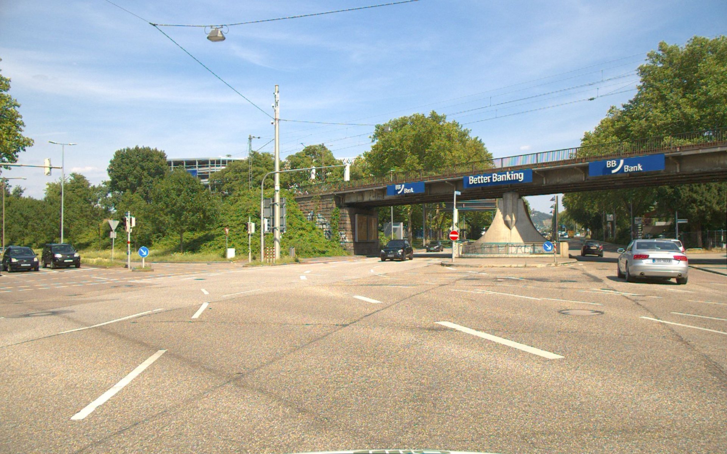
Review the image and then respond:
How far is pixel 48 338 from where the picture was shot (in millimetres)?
8886

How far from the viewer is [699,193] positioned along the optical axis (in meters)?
60.4

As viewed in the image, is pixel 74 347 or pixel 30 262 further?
pixel 30 262

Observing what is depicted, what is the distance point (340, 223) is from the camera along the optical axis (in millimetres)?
63527

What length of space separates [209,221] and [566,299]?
2125 inches

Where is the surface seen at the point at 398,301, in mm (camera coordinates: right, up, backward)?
(580, -1505, -12331)

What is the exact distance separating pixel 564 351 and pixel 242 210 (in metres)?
63.8

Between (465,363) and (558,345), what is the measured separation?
1.54m

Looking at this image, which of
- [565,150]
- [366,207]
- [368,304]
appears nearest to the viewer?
[368,304]

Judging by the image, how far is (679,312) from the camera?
1044 centimetres

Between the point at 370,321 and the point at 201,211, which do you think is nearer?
the point at 370,321

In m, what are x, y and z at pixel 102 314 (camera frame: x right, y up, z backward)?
(-5.12, -1.67, -11.71)

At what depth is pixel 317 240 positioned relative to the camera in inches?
2474

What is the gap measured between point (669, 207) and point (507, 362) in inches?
2592

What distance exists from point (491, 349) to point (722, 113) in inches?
2685

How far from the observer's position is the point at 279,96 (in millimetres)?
47000

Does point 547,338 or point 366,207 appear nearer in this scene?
point 547,338

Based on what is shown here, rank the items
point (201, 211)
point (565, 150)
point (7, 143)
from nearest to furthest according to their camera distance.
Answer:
point (7, 143)
point (565, 150)
point (201, 211)

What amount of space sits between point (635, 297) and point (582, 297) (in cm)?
130

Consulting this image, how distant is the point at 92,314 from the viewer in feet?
38.7

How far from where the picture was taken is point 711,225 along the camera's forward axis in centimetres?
7130

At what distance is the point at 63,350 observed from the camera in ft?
26.3

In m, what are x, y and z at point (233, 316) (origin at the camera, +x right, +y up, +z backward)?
(-2.37, -1.54, -10.66)
